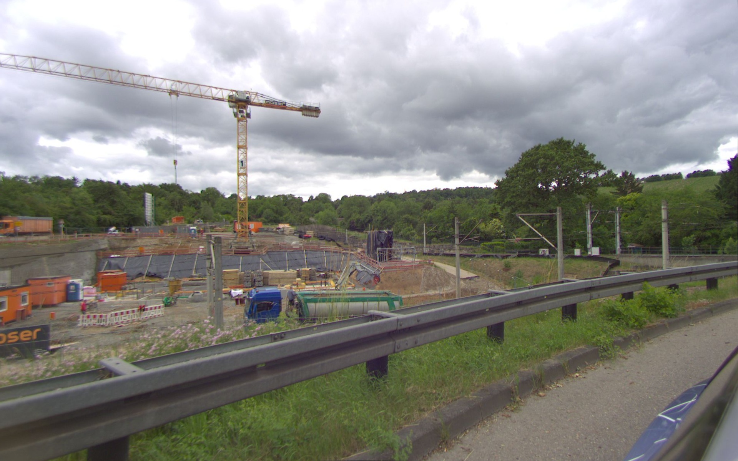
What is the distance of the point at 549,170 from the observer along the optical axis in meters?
62.3

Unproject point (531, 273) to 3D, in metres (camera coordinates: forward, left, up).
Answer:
(49.36, -21.66, -5.88)

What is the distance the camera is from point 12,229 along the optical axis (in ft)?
193

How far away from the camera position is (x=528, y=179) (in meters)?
62.8

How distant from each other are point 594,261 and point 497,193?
98.6ft

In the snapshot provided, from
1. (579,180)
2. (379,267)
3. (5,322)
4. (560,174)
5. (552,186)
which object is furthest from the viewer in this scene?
(552,186)

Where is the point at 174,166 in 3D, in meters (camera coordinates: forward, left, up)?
(66.29, 32.92, 9.95)

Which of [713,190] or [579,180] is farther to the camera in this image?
[713,190]

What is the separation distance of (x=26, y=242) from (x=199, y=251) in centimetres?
2281

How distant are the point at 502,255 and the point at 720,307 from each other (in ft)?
179

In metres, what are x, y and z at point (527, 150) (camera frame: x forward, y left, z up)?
(69.93, -29.91, 13.27)

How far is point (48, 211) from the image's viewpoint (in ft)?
230

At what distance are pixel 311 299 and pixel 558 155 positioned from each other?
50.3 m

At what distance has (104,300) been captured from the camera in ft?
138

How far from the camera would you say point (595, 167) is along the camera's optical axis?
60106 mm

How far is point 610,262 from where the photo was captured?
45128 millimetres

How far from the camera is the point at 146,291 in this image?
45529 millimetres

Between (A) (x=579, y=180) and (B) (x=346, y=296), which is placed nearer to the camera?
(B) (x=346, y=296)

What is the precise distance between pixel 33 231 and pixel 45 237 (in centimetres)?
545

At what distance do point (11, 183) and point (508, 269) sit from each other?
277 ft

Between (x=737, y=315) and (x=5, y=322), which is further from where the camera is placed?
(x=5, y=322)

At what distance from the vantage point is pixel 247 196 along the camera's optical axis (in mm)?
71799

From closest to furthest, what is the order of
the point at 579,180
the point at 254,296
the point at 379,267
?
the point at 254,296, the point at 379,267, the point at 579,180
